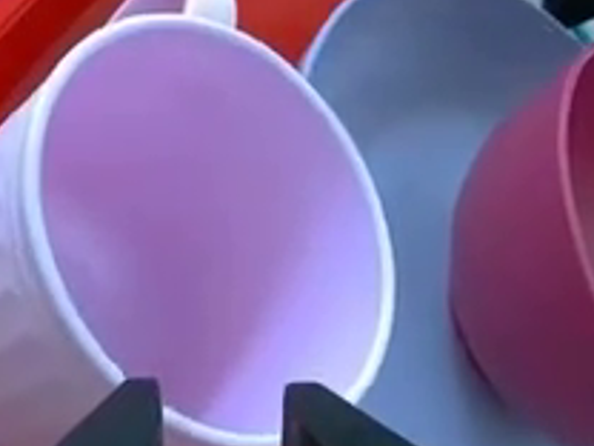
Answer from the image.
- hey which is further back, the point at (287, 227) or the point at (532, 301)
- the point at (532, 301)
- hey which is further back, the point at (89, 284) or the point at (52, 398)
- the point at (89, 284)
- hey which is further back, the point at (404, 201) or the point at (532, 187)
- the point at (404, 201)
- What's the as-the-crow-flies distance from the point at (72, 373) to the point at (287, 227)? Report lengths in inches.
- 3.1 inches
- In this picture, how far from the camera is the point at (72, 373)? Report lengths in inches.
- 5.8 inches
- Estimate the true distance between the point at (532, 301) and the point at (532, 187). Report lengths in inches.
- 1.3 inches
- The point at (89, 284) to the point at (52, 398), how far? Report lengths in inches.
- 3.5 inches
